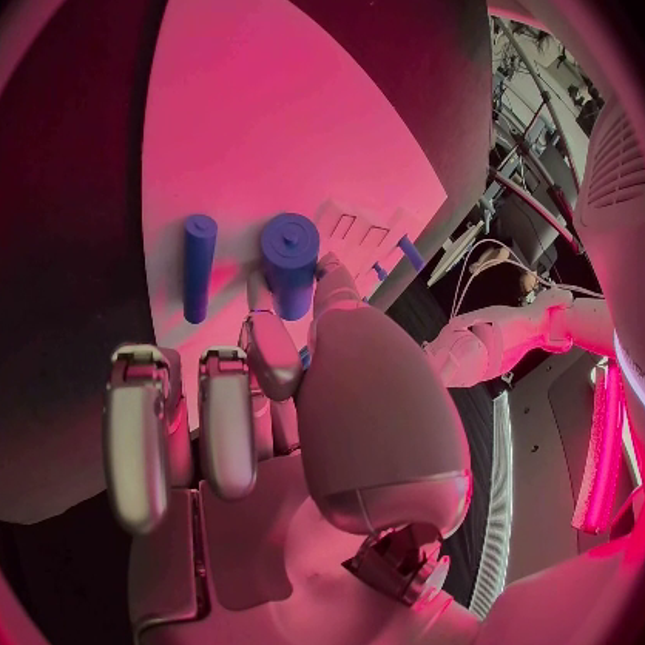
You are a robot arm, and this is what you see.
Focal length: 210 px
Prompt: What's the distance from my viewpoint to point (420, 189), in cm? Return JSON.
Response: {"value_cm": 21.8}

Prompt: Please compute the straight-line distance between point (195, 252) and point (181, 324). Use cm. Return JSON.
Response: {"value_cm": 6.0}

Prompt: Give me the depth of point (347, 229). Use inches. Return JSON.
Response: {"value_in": 6.0}

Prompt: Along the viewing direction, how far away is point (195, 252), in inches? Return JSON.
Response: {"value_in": 3.1}

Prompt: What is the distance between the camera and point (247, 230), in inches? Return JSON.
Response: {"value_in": 4.2}

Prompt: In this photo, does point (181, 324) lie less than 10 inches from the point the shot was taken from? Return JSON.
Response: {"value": true}

